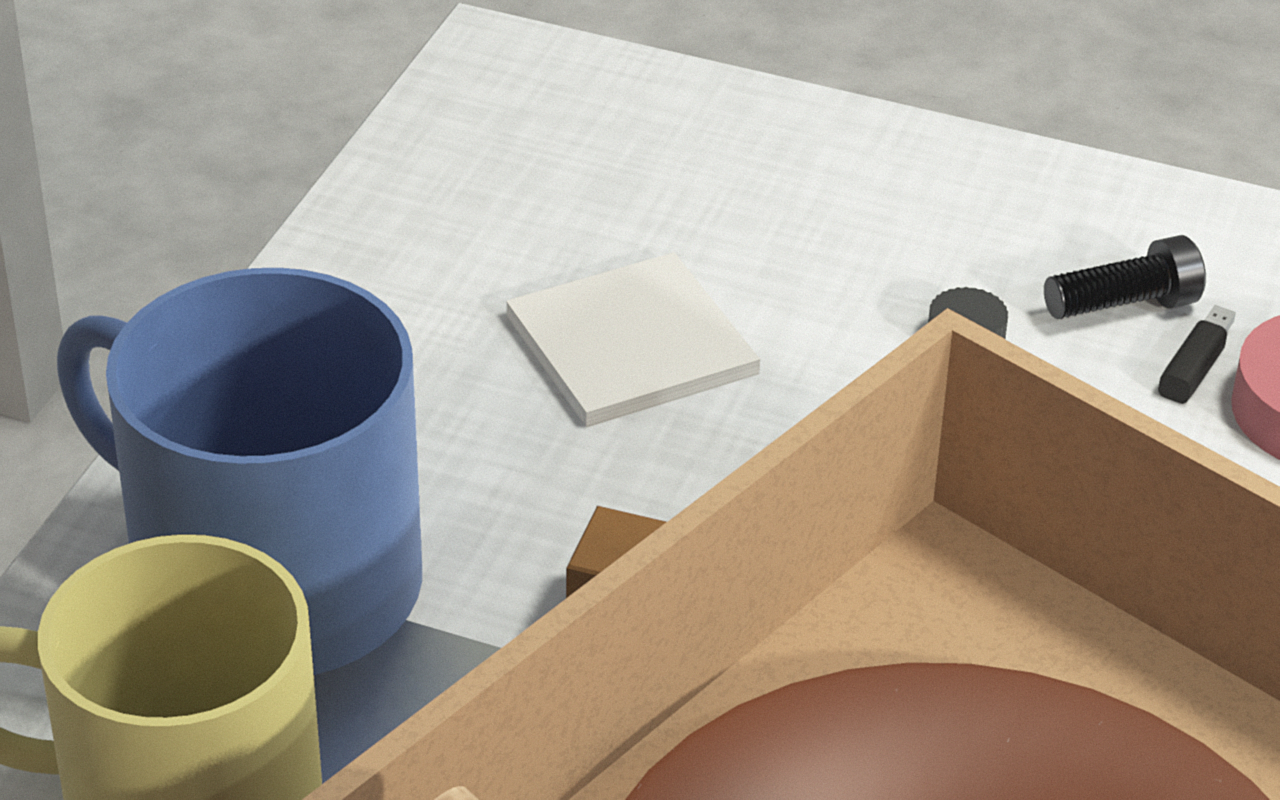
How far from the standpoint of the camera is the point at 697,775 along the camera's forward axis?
0.84m

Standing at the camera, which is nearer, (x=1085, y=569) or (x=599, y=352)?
(x=1085, y=569)

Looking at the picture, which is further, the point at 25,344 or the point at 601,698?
the point at 25,344

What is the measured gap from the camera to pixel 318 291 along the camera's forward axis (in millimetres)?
893

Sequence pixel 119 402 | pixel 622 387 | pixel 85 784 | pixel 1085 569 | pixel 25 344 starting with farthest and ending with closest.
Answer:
pixel 25 344, pixel 622 387, pixel 1085 569, pixel 119 402, pixel 85 784

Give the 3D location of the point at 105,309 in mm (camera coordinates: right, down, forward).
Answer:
(-408, -69, 2214)

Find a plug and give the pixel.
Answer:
[1196, 356]

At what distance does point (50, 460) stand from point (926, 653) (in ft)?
4.25

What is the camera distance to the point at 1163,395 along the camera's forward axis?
3.254ft

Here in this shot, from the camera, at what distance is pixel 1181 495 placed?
2.843ft

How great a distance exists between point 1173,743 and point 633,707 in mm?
158

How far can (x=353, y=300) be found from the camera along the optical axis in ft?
2.91

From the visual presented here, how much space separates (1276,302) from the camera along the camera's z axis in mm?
1033

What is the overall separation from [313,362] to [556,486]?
0.310 ft

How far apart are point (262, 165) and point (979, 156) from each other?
133.6cm

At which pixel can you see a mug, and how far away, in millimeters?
(266, 399), 925 millimeters

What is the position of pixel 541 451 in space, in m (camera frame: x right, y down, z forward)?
(-0.033, 0.017, 0.967)

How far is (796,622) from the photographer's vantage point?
0.90 metres

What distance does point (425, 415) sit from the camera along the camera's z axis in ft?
3.21
